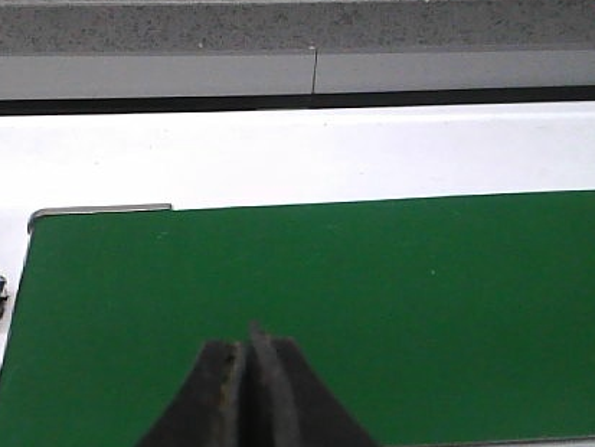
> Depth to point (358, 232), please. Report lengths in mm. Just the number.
385
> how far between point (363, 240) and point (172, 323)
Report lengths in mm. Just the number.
113
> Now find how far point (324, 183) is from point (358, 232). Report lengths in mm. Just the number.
137
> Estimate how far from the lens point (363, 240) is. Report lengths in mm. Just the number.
381
